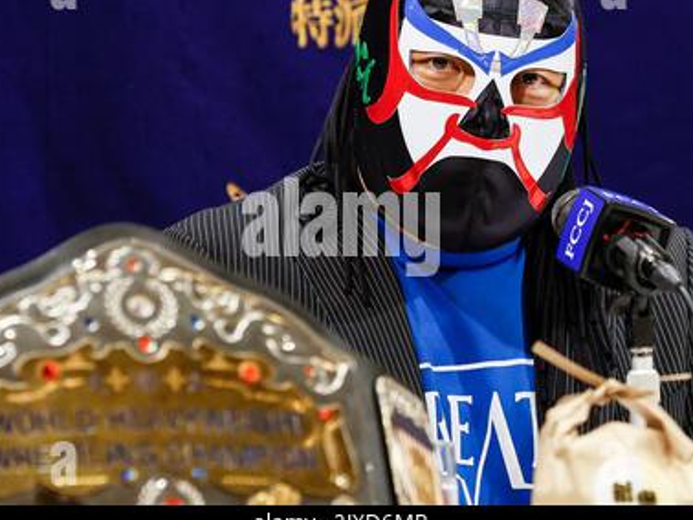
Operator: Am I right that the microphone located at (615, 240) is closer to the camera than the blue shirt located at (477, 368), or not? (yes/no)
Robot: Yes
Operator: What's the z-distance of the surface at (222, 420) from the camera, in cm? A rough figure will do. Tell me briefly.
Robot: The camera sees the surface at (222, 420) at a depth of 111 cm.
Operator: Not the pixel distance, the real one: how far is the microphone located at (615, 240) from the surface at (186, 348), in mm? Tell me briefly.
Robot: From the microphone located at (615, 240) to the surface at (186, 348) it is 415 mm.
